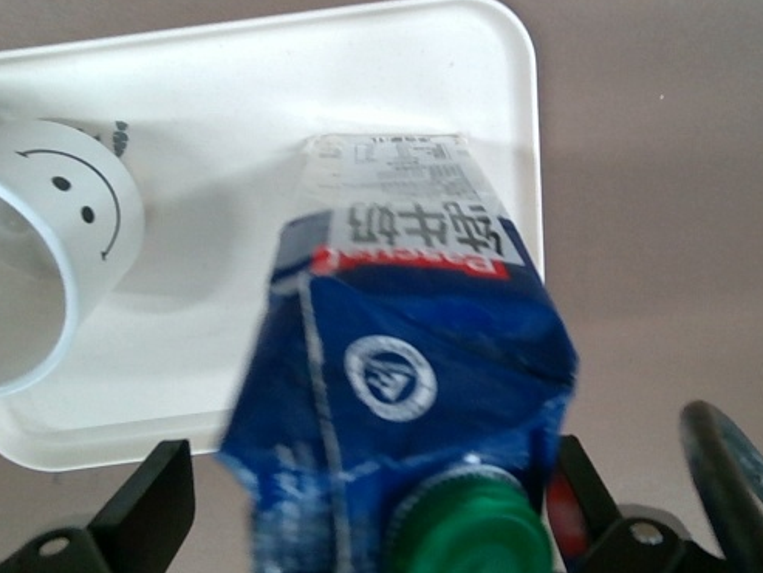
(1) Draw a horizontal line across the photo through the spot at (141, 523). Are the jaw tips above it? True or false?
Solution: true
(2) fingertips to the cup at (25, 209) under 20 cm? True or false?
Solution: true
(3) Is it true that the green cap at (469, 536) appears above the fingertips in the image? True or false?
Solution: false
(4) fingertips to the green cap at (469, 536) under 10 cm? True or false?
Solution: true
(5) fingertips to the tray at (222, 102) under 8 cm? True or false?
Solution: false
